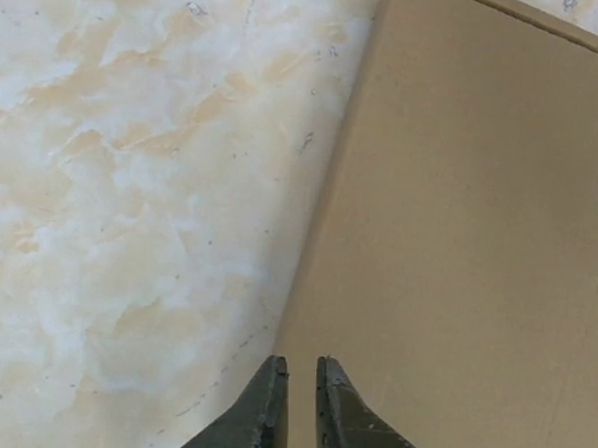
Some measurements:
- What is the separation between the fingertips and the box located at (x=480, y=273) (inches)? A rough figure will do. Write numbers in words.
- four inches
